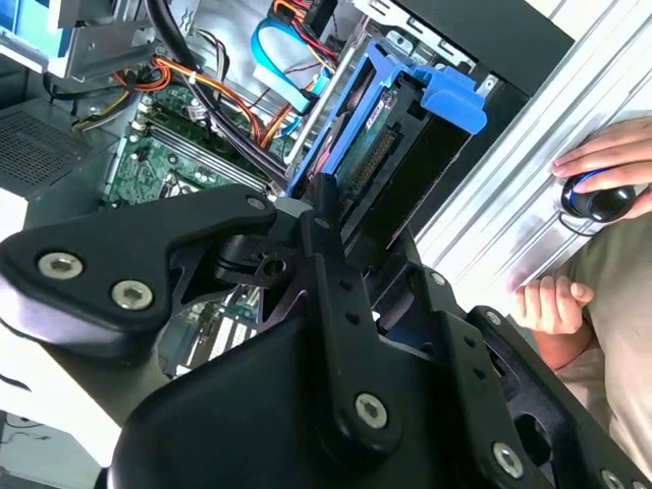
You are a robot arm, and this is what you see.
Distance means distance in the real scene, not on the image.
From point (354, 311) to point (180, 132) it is thirty-six centimetres.
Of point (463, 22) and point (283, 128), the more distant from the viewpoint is point (283, 128).
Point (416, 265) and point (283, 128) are twenty-six centimetres apart.
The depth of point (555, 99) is forty centimetres.
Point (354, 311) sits nine centimetres from the camera.
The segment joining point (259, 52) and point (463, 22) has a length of eleven centimetres.
